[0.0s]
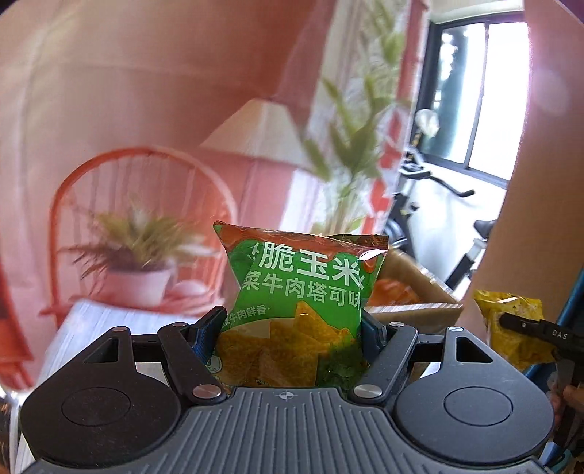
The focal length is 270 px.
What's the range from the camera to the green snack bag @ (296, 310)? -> 10.5 cm
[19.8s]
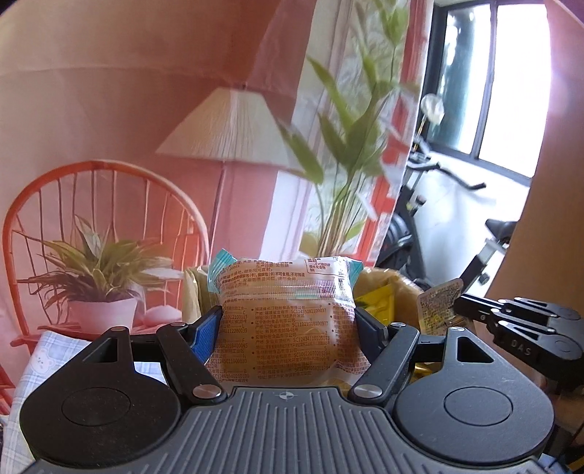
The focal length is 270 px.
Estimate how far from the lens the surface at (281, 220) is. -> 54.5 cm
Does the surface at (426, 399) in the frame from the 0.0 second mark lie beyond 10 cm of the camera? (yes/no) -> No
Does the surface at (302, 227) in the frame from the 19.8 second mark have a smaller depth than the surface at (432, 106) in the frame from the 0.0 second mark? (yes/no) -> Yes
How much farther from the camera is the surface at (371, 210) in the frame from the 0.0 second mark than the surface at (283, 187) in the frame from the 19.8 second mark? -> 27.5 cm
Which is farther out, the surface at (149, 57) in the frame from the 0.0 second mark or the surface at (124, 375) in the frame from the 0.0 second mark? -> The surface at (149, 57) in the frame from the 0.0 second mark
